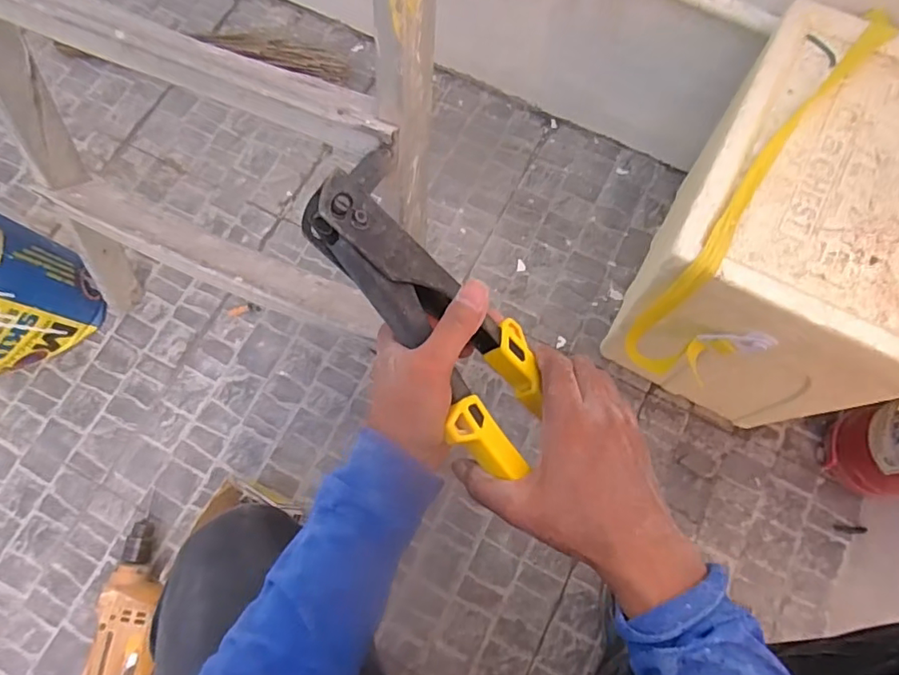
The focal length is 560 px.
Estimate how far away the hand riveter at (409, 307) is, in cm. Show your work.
Edge pixels: (325, 180), (528, 472)
Actual size ~ 22.4 cm
Apparent size = sqrt((528 - 325)**2 + (472 - 180)**2) = 356 px
Distance = focal length * actual size / apparent size = 560 * 22.4 / 356 = 35.2 cm
